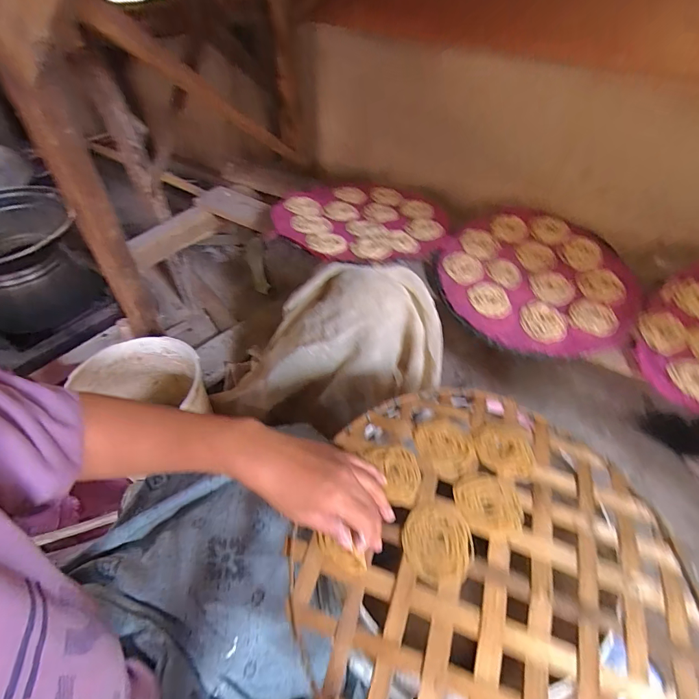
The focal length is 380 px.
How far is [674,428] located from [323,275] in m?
0.922

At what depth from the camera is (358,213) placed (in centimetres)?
80.6

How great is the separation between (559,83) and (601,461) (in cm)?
80.5

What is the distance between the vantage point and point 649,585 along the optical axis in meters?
0.372

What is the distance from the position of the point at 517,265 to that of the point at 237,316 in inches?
32.90

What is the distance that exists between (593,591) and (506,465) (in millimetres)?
134

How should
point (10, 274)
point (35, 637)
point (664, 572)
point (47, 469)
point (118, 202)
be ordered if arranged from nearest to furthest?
point (35, 637) → point (47, 469) → point (664, 572) → point (10, 274) → point (118, 202)

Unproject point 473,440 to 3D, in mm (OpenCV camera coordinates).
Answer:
(149, 110, 459)

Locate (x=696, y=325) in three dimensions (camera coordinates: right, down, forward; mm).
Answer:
(585, -41, 640)

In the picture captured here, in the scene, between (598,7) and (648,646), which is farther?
(598,7)

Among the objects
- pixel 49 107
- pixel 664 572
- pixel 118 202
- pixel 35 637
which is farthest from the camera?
pixel 118 202

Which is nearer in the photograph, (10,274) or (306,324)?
(306,324)

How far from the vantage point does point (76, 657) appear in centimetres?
21.9

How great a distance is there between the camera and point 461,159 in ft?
4.359

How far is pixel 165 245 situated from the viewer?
2.663ft

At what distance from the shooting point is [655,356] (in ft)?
2.040

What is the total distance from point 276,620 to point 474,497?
267 mm

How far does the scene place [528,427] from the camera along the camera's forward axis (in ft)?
1.573

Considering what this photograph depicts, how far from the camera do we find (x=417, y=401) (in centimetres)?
50.8

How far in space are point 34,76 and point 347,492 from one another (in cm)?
63.9

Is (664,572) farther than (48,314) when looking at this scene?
No

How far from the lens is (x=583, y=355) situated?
2.080 ft

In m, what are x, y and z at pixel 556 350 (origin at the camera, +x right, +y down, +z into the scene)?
(0.347, 0.002, 0.636)
